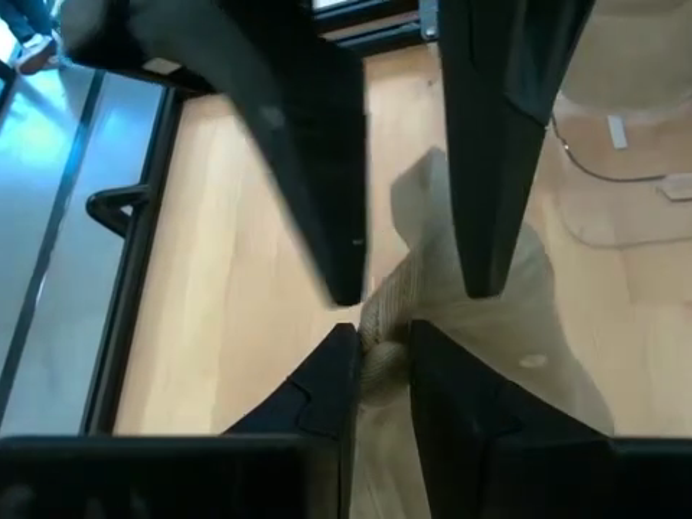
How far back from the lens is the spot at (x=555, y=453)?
1.8 in.
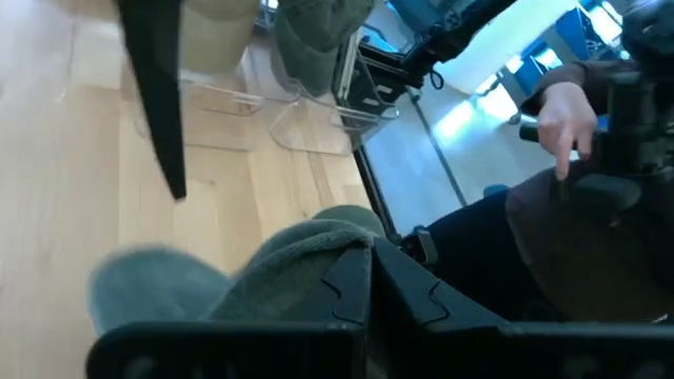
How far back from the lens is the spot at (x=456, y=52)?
29.3 in.
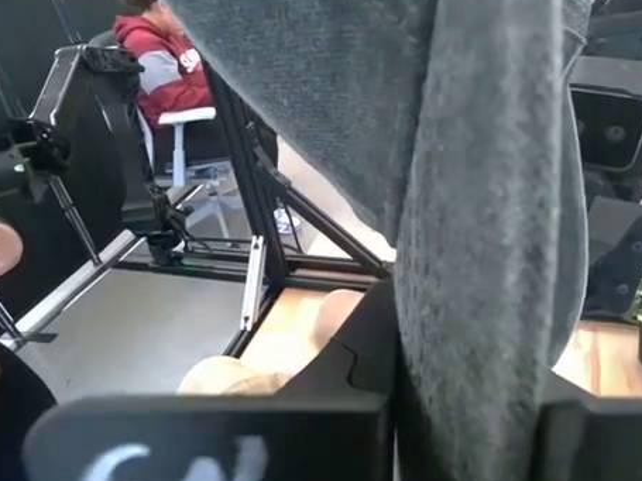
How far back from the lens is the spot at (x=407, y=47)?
3.0 in.
